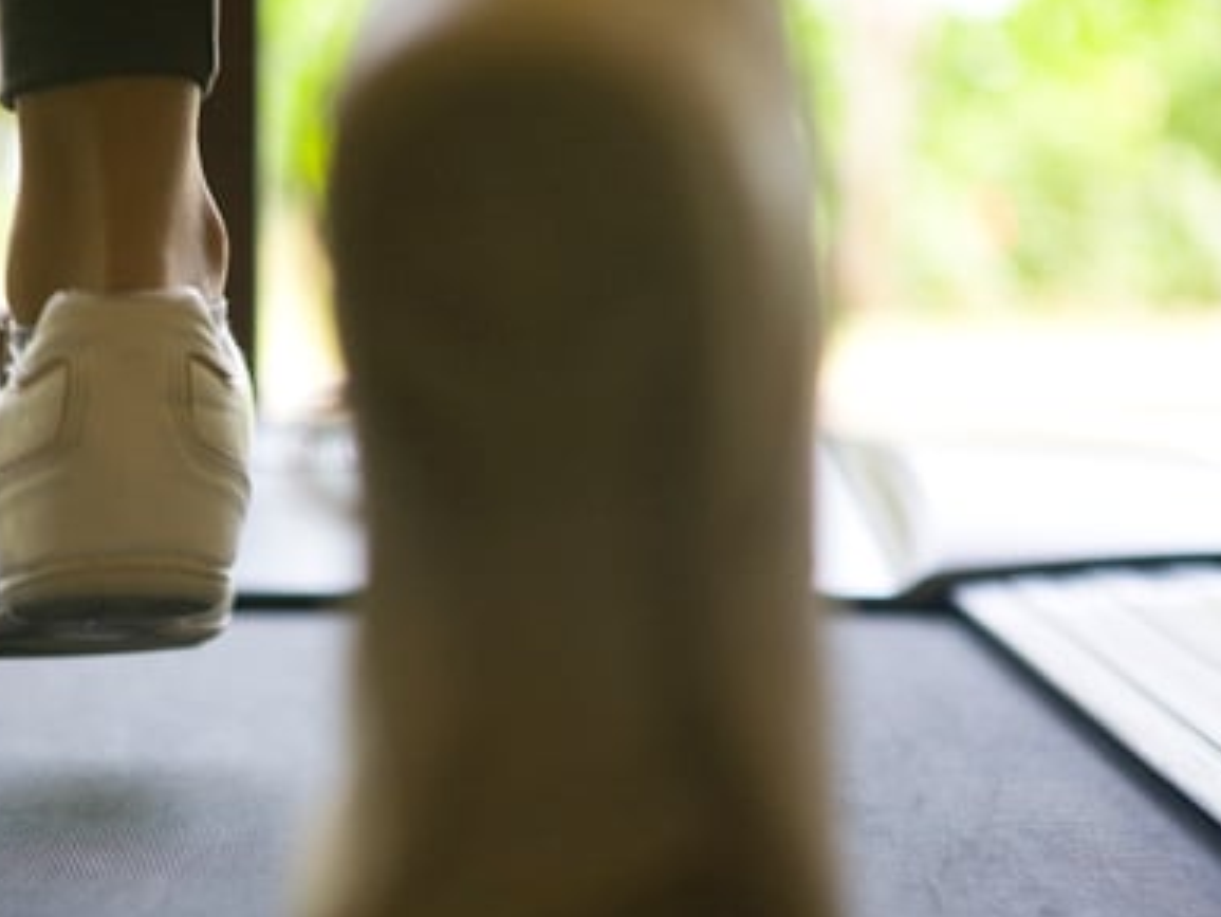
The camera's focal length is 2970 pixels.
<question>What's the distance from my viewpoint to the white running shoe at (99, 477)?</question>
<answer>0.717 m or so.</answer>
